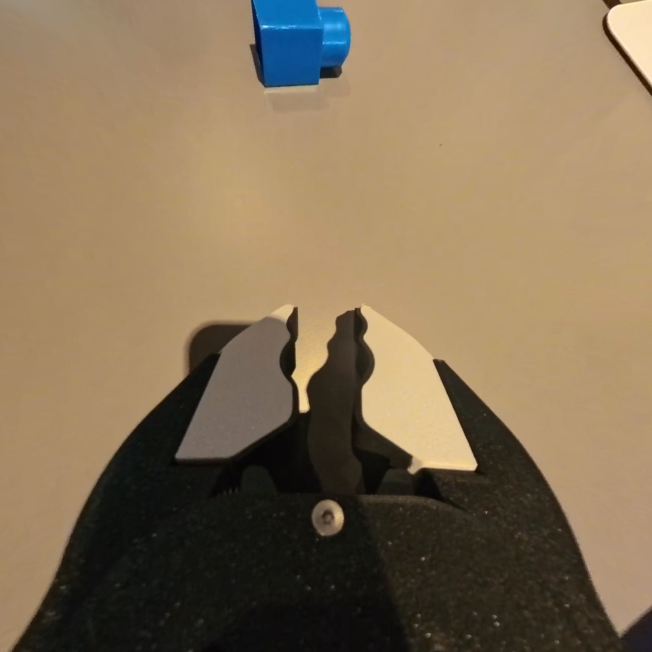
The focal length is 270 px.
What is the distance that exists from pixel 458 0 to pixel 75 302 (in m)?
0.364

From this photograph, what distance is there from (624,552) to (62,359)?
30.1 centimetres

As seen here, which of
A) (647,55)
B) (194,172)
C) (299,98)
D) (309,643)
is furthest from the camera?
(647,55)

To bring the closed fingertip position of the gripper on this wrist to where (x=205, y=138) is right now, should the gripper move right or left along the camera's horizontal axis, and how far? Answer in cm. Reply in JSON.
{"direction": "left", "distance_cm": 7.4}

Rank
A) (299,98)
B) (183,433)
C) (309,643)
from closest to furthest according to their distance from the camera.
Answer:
(309,643), (183,433), (299,98)

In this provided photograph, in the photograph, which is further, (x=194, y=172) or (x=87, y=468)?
(x=194, y=172)

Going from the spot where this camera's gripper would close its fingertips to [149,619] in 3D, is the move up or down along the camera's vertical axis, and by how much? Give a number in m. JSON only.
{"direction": "down", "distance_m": 0.051}

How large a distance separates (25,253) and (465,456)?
21.3 centimetres

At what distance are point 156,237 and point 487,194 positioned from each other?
0.211m

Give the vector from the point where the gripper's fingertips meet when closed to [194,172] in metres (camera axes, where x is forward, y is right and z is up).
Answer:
(0.021, -0.078, 0.081)

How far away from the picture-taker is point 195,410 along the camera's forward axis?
2.84 inches

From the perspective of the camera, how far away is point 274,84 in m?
0.183

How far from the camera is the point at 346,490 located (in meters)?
0.134

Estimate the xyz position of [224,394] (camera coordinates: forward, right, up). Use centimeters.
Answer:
(7.7, -2.8, -1.9)

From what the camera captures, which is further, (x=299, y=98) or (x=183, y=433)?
(x=299, y=98)

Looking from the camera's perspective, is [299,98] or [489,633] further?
[299,98]

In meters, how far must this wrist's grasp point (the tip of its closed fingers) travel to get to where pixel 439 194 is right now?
0.116

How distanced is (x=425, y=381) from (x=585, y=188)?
0.749 ft

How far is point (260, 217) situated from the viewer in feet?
0.533

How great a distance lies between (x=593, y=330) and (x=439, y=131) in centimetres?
16.7

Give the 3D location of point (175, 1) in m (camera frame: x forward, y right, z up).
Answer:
(0.191, -0.106, 0.227)

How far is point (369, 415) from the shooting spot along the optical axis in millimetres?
72

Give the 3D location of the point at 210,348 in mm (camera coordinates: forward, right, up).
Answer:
(142, -60, -12)

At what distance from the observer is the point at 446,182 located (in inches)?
7.28

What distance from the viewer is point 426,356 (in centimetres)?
9.2

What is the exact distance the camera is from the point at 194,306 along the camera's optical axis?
0.146 m

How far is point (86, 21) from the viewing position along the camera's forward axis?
0.585ft
